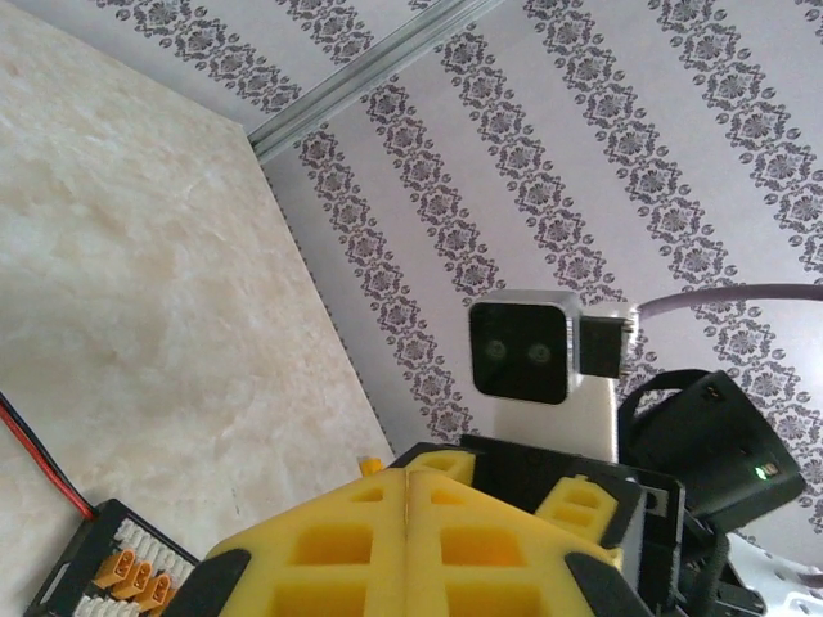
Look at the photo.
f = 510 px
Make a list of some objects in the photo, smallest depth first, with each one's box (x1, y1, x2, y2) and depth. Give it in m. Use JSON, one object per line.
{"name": "silver black camera", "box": [469, 291, 583, 405], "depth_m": 0.194}
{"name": "black power distribution board", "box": [24, 499, 198, 617], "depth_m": 0.273}

